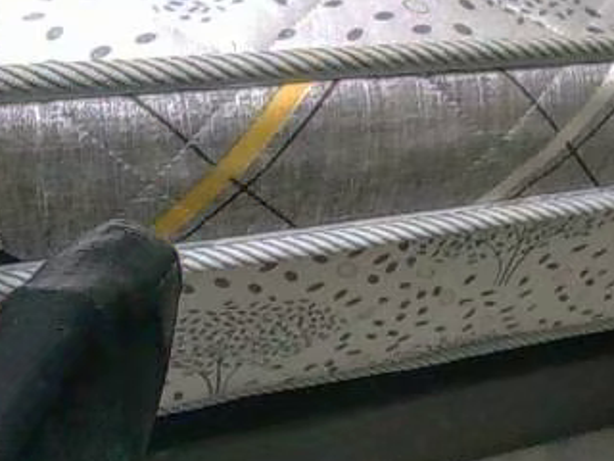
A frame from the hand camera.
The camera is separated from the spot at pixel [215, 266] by 32 centimeters.
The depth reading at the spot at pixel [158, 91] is 28 centimeters.
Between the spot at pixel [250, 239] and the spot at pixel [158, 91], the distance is 7 centimeters.
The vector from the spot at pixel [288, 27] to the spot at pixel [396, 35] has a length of 4 centimeters.
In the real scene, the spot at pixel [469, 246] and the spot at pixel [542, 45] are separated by 10 centimeters, point to point.
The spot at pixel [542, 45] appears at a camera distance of 32 centimeters.
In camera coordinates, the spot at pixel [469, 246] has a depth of 36 centimeters.
